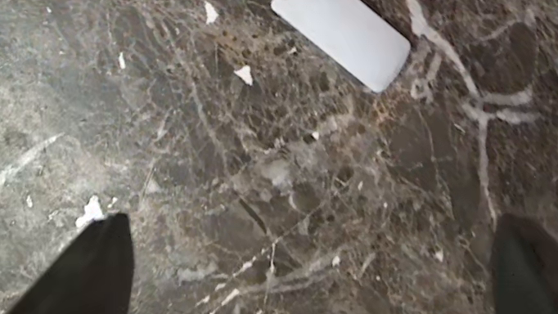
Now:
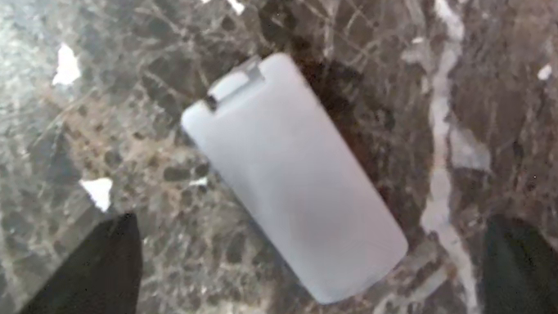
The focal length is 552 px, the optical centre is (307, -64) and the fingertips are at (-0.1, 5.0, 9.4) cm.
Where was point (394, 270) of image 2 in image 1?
[410, 63]
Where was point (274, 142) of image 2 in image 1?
[320, 4]
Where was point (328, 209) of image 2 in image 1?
[361, 33]
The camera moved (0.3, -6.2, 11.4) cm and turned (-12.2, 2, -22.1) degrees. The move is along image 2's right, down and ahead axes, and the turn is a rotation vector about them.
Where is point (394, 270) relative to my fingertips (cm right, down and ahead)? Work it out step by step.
Match in image 1: (410, 63)
Lens distortion: small
Without the rotation = (410, 63) rotated by (12.2, -2, 22.1) degrees = (356, -30)
Disparity in y = -30 − 270 = -300 px
Pixels from centre = -30 − (-64) = 34 px
Depth = (focal length × move down − pixels from centre × move ahead) / disparity = (552 × (-6.2) − 34 × 11.4) / (-300) = (-3422.4 − 387.6) / (-300) = -3810 / (-300) = 12.7 cm
Right of the camera ≈ 2.0 cm
Down from the camera ≈ 7.2 cm
Offset = (right, down, depth) − fingertips = (2.0, 7.2, 12.7) − (-0.1, 5.0, 9.4) = (2.1, 2.2, 3.3) cm
Between the fingers? no
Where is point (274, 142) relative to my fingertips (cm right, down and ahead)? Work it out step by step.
Match in image 1: (320, 4)
Lens distortion: small
Without the rotation = (320, 4) rotated by (12.2, -2, 22.1) degrees = (297, -115)
Disparity in y = -115 − 142 = -257 px
Pixels from centre = -115 − (-64) = -51 px
Depth = (focal length × move down − pixels from centre × move ahead) / disparity = (552 × (-6.2) − (-51) × 11.4) / (-257) = (-3422.4 − (-581.4)) / (-257) = -2841 / (-257) = 11.1 cm
Right of the camera ≈ -0.7 cm
Down from the camera ≈ 3.9 cm
Offset = (right, down, depth) − fingertips = (-0.7, 3.9, 11.1) − (-0.1, 5.0, 9.4) = (-0.6, -1.1, 1.7) cm
Between the fingers? no
